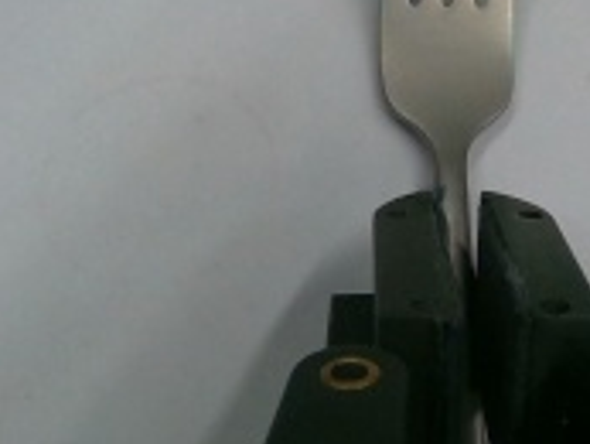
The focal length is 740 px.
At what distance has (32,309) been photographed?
0.122 metres

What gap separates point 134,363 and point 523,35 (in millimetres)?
86

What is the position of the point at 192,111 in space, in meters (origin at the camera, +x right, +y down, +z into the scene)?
(-0.017, -0.020, 0.133)

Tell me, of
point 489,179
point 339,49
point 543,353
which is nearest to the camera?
point 543,353

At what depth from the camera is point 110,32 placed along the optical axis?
5.57 inches

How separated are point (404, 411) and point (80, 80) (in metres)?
0.098

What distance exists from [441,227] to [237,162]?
4.6 cm

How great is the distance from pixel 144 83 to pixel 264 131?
24mm

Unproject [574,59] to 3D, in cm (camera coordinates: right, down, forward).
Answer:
(5.1, -3.0, 13.0)

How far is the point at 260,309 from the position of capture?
0.386 feet

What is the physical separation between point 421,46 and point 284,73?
2.7cm

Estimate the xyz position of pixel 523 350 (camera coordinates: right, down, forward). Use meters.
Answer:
(0.023, 0.013, 0.071)

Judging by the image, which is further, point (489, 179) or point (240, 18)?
point (240, 18)

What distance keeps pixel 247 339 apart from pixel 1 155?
0.178 ft

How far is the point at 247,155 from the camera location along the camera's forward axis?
0.129 metres

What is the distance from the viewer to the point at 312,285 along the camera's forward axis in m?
0.118

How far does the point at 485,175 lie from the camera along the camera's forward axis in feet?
0.372

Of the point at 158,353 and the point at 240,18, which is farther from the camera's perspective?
the point at 240,18

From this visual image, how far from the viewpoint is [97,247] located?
12.5cm

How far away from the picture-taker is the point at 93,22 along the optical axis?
14.3 centimetres

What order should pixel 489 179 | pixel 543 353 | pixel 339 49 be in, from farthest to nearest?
pixel 339 49 > pixel 489 179 > pixel 543 353

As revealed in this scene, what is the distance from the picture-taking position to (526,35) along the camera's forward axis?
0.421 ft

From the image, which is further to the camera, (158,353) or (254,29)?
(254,29)
